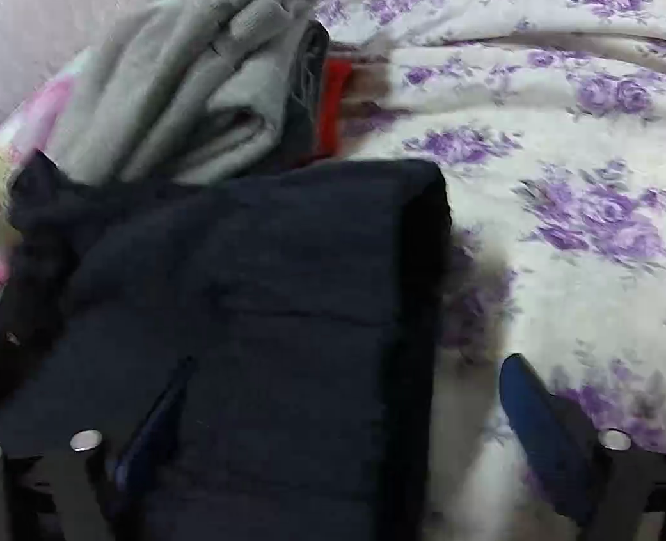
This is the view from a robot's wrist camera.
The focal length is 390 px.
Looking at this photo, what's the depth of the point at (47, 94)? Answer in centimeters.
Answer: 29.6 centimeters, roughly.
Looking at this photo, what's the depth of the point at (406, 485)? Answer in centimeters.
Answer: 9.6 centimeters, roughly.
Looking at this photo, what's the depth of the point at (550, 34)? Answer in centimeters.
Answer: 18.7 centimeters, roughly.
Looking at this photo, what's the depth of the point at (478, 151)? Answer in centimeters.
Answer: 18.5 centimeters, roughly.
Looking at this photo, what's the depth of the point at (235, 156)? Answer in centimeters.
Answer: 19.5 centimeters, roughly.
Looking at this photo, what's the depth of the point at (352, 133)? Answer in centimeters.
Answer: 24.2 centimeters, roughly.
